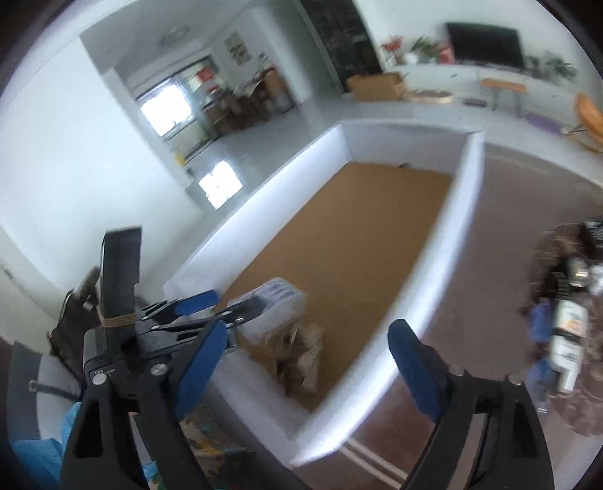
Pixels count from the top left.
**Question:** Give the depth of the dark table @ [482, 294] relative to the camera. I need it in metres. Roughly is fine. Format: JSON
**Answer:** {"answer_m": 0.21}

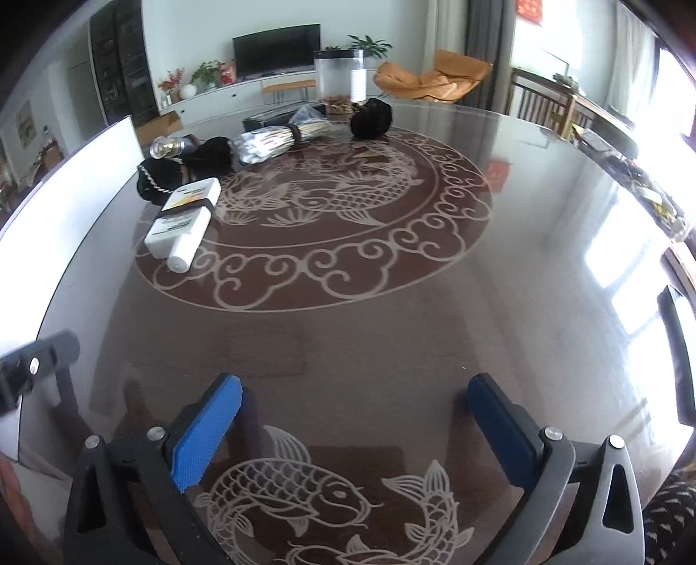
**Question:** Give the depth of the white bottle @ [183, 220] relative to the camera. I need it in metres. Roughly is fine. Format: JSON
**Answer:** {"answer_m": 0.16}

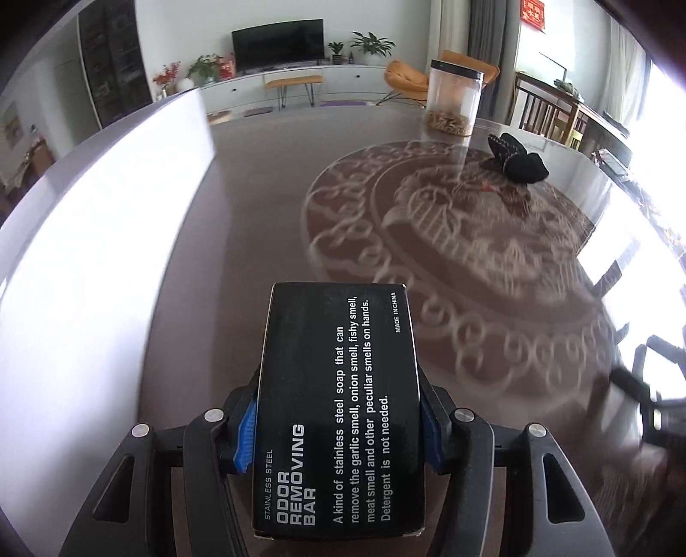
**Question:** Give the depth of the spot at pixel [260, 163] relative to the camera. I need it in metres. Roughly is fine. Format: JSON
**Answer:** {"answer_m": 0.28}

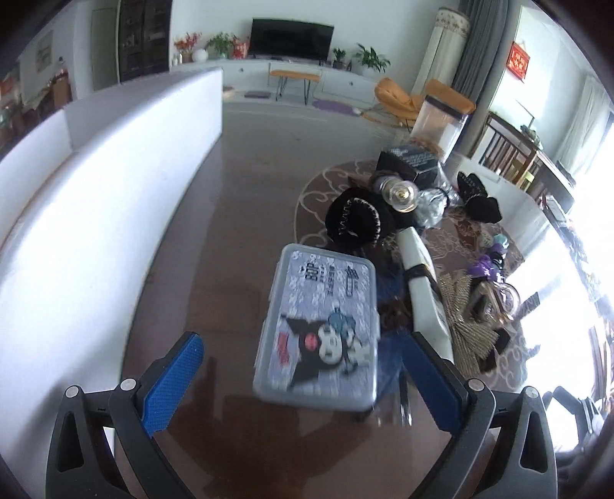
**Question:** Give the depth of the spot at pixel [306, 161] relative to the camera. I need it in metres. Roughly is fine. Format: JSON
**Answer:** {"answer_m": 0.25}

